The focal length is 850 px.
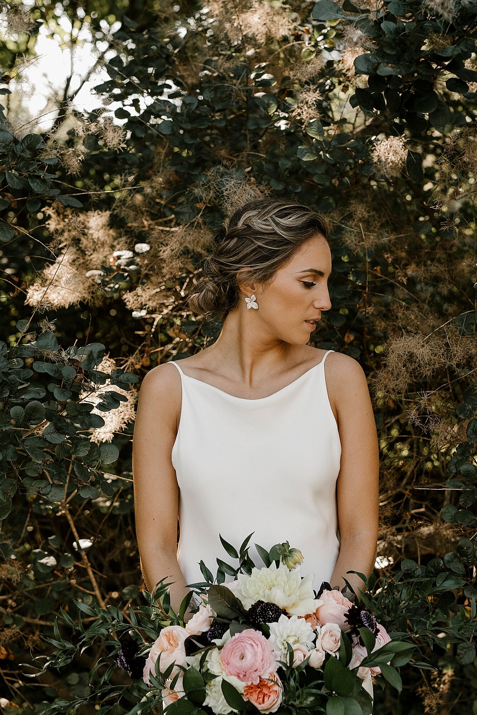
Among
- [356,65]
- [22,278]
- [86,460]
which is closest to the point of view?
[356,65]

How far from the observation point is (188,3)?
9.48 ft

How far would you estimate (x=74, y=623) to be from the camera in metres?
1.68

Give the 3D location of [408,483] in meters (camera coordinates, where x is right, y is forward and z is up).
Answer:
(0.56, 2.84, -0.42)

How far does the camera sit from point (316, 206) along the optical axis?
99.1 inches

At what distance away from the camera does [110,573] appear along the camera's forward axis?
306 centimetres

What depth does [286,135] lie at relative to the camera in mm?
2533

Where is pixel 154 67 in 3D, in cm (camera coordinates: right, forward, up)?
(-25, 252, 87)

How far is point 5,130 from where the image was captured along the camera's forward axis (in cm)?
212

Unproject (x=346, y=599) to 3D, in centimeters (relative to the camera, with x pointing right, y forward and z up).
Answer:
(21, 165, -46)

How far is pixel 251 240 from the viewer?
6.45 feet

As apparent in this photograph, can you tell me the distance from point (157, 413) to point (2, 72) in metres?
1.15

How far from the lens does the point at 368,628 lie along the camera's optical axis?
1.53 meters

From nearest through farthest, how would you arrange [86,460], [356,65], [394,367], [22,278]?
[356,65] → [86,460] → [394,367] → [22,278]

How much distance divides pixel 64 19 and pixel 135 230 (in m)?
0.84

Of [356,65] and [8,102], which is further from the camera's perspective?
[8,102]

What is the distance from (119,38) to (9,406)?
49.5 inches

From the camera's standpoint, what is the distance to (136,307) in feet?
8.88

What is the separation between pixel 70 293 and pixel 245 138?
2.30 ft

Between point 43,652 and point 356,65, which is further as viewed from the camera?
point 43,652

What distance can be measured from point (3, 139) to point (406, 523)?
1.69 metres

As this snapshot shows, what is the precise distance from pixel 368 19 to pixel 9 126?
997 millimetres

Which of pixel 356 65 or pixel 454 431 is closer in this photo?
pixel 356 65
